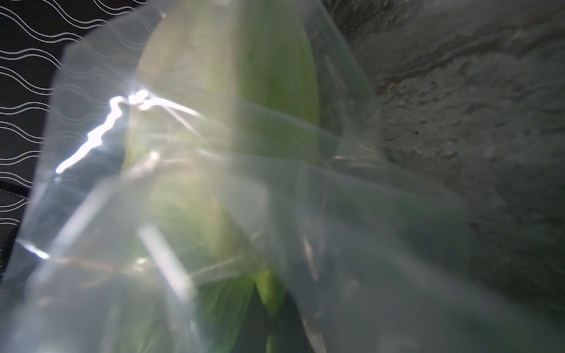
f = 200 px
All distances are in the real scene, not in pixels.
A straight line from the spot at (300, 298) to the spot at (506, 152) would be 9.0 centimetres long.
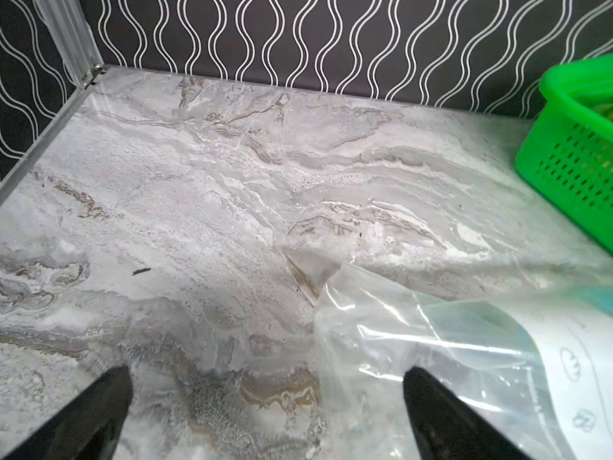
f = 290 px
A straight line from the spot at (113, 433) to the spot at (119, 11) would be 50.2 centimetres long.
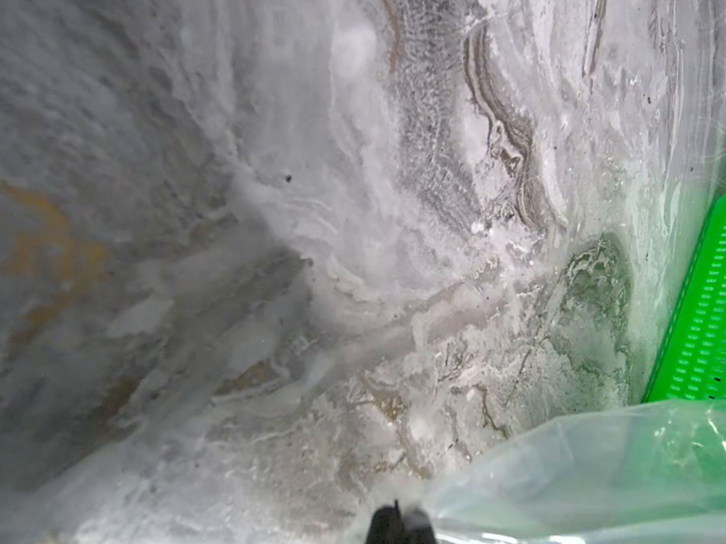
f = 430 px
A straight line from the spot at (111, 200) to the spot at (56, 352) would be 2.7 centimetres long.
